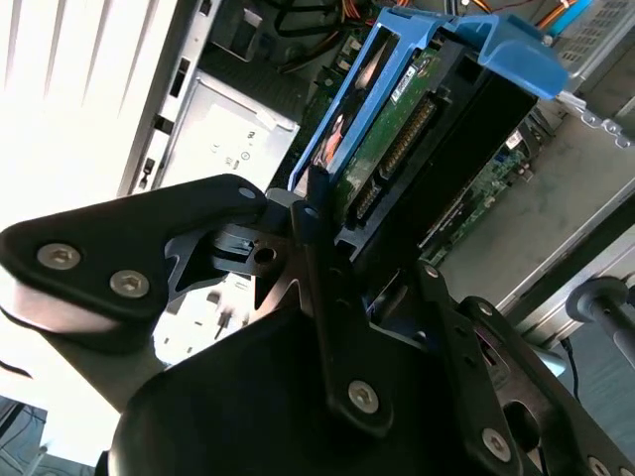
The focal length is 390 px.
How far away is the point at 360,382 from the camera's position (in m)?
0.070

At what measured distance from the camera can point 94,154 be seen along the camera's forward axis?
468mm

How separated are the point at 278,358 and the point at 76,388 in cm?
3.5

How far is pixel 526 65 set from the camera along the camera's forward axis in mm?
92

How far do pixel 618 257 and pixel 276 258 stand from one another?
578 millimetres

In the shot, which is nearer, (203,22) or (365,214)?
(365,214)

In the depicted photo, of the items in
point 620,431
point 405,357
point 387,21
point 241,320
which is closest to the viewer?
point 405,357

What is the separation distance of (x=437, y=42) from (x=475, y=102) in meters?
0.028

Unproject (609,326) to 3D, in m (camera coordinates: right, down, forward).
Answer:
(0.389, 0.121, 0.515)

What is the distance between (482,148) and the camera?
109mm

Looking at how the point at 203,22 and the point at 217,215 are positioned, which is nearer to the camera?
the point at 217,215

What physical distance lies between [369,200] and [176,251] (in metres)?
0.060

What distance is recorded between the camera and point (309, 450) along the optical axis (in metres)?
0.062

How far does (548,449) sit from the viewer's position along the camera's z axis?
90 millimetres

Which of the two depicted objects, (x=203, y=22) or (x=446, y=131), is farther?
(x=203, y=22)

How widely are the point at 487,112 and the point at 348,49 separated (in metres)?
0.304

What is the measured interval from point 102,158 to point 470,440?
50.9 cm

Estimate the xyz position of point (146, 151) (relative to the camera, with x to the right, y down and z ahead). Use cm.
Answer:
(-12.4, -6.2, 28.4)

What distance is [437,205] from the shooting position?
0.390 feet

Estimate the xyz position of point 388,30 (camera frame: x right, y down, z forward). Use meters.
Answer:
(0.031, -0.089, 0.168)

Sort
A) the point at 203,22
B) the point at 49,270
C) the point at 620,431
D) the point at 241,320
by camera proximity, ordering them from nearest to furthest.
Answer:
the point at 49,270, the point at 203,22, the point at 241,320, the point at 620,431

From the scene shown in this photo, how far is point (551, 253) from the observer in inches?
13.07

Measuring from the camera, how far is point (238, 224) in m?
0.110
